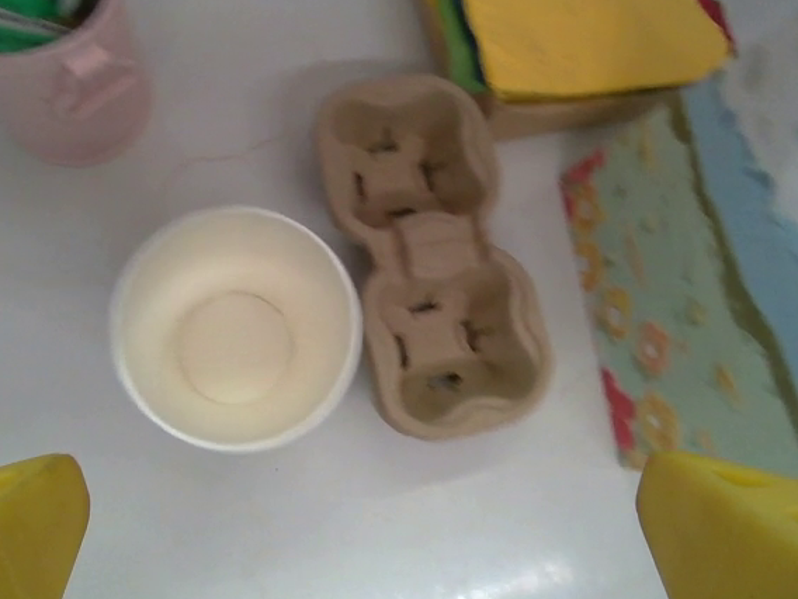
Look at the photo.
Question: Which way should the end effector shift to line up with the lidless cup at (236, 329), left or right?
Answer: Left.

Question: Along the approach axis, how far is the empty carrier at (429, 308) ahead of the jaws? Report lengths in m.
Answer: 0.236 m.

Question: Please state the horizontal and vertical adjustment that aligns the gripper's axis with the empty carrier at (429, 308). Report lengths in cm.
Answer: 4.5 cm to the right, 9.7 cm down.

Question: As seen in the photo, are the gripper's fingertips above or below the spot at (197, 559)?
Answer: Above.

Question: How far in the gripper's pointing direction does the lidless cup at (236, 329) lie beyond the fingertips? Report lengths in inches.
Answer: 7.3 in.

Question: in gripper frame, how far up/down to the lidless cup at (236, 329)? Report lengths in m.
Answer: 0.083 m down.

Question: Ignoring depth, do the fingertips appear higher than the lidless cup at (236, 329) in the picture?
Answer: No.

